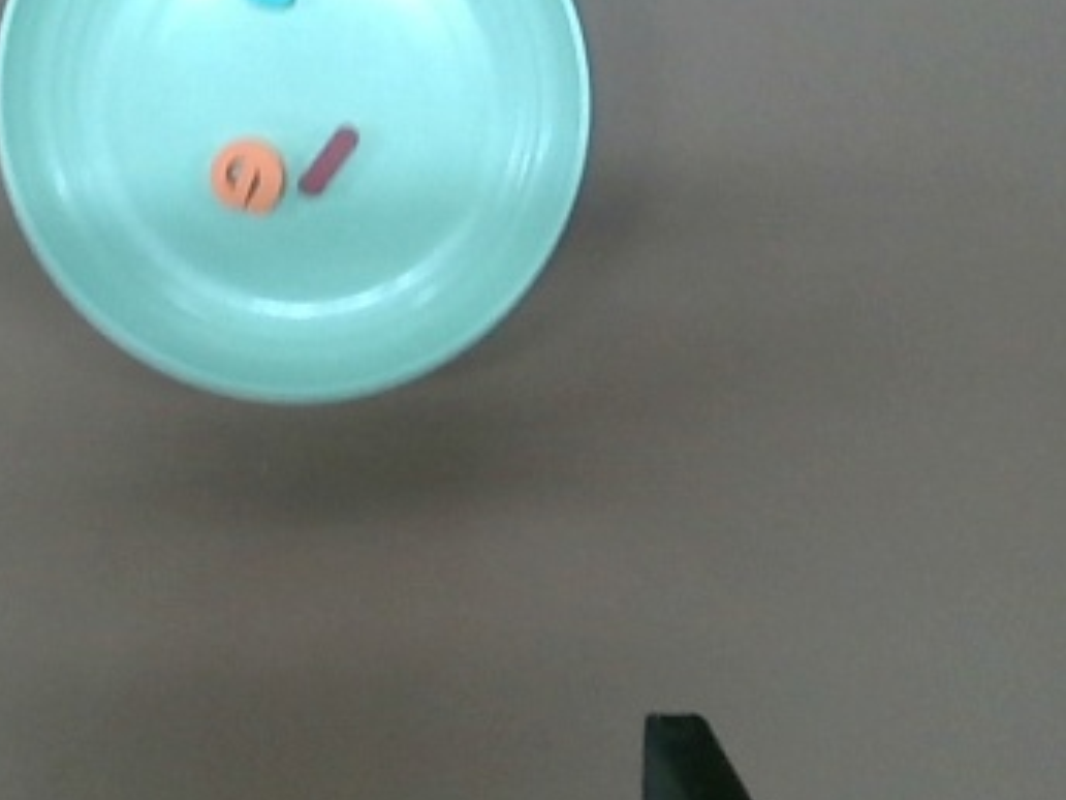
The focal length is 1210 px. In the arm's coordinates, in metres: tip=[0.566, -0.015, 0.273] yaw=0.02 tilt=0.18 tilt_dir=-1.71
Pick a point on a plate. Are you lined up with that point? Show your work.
Plate: at (292, 54)
Spot straight below the gripper: (360, 261)
Offset right in the picture ≈ -0.022 m
Offset up in the picture ≈ 0.072 m
Picture right, in the arm's axes = (cos(yaw), sin(yaw)) = (cos(0.02), sin(0.02)) = (1.000, 0.020)
Picture up, in the arm's axes = (-sin(yaw), cos(yaw)) = (-0.020, 1.000)
Move = offset right · picture right + offset up · picture up = -0.022 · (1.000, 0.020) + 0.072 · (-0.020, 1.000) = (-0.023, 0.072) m
New position = tip + move = (0.566, -0.015) + (-0.023, 0.072) = (0.543, 0.057) m
Distance to move = √((-0.023)² + 0.072²) = 0.076 m
Lined up (within 0.02 m)? 0.076 ≥ 0.02, so no
